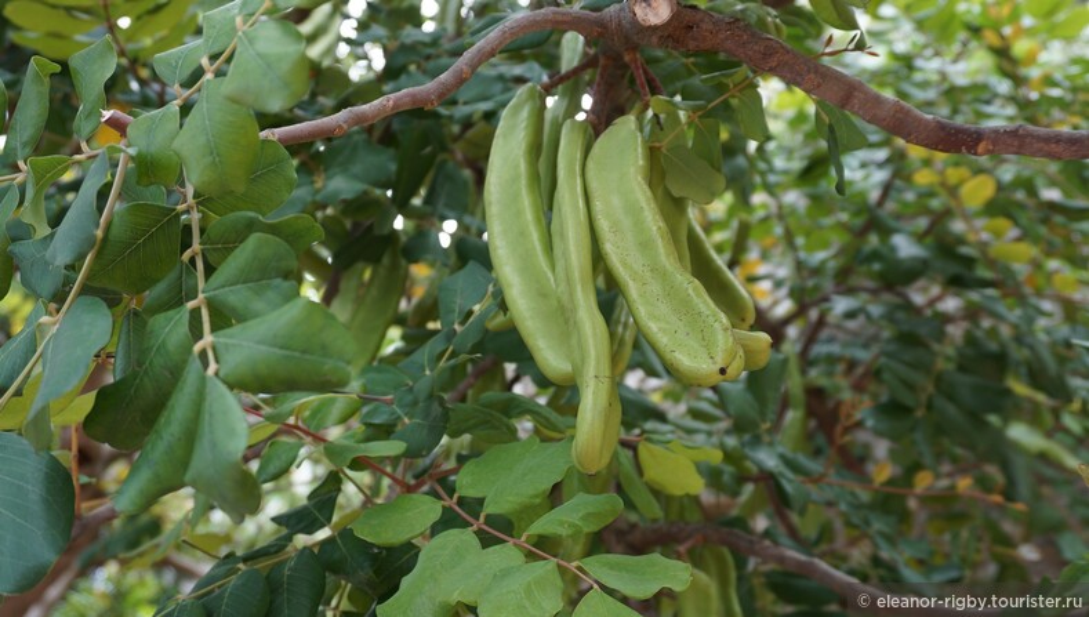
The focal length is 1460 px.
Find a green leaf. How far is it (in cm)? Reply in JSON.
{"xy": [166, 446], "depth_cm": 50.6}
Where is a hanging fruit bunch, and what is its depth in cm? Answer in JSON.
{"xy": [628, 250], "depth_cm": 59.1}
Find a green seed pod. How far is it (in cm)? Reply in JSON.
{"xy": [526, 236], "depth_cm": 62.6}
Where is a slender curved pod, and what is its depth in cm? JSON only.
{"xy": [583, 305], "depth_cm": 58.5}
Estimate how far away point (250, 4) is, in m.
0.56
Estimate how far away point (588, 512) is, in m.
0.58
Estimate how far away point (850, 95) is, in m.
0.63
